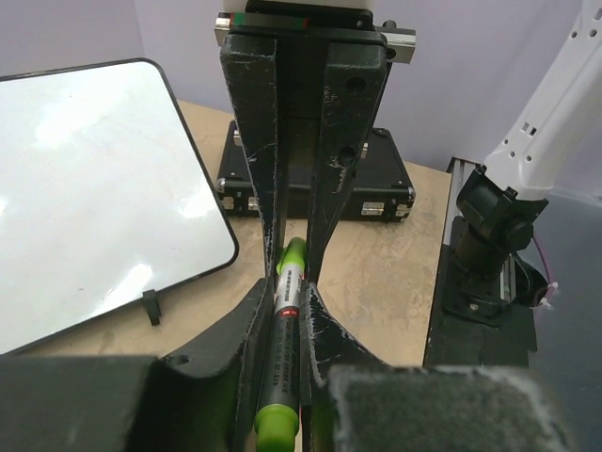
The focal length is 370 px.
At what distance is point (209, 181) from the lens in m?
0.464

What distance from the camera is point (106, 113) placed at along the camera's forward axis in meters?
0.440

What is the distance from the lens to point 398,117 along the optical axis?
28.44 inches

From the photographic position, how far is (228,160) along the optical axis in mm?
559

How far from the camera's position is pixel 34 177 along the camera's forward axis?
394 mm

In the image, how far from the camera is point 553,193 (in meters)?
0.674

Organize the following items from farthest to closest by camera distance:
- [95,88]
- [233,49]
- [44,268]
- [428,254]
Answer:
[428,254]
[95,88]
[44,268]
[233,49]

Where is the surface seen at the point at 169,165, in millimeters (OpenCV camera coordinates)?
(-169, -79, 451)

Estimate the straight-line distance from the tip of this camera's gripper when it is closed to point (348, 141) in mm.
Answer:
67

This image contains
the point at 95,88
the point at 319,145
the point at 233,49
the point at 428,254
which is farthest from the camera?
the point at 428,254

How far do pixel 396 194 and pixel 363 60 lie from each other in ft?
1.396

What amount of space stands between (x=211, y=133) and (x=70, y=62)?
287mm

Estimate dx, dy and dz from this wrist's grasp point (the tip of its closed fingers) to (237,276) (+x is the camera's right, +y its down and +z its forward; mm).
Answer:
(-82, 37, 328)

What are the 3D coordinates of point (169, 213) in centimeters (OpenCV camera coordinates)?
(-16.3, -1.9, 43.5)

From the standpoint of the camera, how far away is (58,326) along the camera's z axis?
0.367m

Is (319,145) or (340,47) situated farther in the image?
(319,145)

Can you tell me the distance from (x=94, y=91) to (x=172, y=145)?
110mm

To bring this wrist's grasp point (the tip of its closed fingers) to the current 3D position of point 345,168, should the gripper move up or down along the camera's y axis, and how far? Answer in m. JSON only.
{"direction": "up", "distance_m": 0.052}

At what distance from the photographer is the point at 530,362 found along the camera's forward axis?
41.4 centimetres

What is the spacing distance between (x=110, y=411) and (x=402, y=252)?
52.8 cm

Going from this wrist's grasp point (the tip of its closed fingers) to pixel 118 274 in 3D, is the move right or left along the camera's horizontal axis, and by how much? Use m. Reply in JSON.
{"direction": "left", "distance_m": 0.199}

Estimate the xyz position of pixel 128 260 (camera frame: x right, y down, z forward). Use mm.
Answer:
(-199, 35, 406)

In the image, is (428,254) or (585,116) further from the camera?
(428,254)

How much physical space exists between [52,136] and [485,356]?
55.3cm

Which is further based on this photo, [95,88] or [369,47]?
[95,88]

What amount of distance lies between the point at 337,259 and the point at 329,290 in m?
0.057

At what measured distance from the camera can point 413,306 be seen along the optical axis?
0.467m
